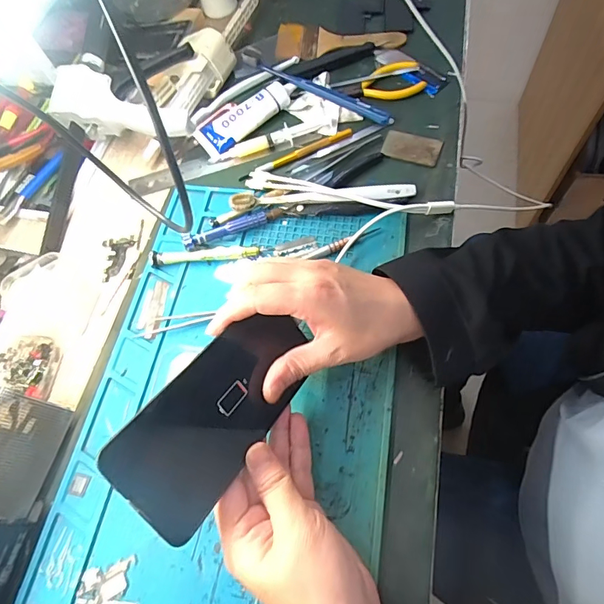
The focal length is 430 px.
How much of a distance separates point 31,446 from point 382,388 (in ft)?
0.879

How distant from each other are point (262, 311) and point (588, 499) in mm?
268

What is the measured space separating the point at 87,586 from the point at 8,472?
0.099 metres

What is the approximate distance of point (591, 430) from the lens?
0.325 metres

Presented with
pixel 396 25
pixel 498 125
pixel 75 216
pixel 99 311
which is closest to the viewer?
pixel 99 311

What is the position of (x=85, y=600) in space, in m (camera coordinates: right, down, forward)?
(-0.150, 0.207, 0.327)

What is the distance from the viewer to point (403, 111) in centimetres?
46.7

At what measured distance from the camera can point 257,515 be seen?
0.925 feet

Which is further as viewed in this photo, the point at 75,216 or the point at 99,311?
the point at 75,216

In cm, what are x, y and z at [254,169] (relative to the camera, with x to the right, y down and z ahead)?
(-5.1, -14.4, 45.8)

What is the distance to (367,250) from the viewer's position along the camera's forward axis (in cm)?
40.7

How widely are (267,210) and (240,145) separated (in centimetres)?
9.4

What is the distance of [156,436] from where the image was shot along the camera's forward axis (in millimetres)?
263

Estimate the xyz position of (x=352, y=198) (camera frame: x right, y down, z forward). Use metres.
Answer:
(0.050, -0.102, 0.412)

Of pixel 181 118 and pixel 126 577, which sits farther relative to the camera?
pixel 181 118

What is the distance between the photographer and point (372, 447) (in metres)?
0.340

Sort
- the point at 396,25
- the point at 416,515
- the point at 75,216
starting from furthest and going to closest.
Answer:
the point at 396,25 > the point at 75,216 > the point at 416,515

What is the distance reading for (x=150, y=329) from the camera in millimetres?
400

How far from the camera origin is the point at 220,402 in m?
0.293

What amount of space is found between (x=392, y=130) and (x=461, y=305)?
0.240 metres

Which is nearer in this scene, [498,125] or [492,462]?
[492,462]

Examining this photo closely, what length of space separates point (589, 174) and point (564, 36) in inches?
12.65

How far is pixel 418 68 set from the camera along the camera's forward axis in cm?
47.9
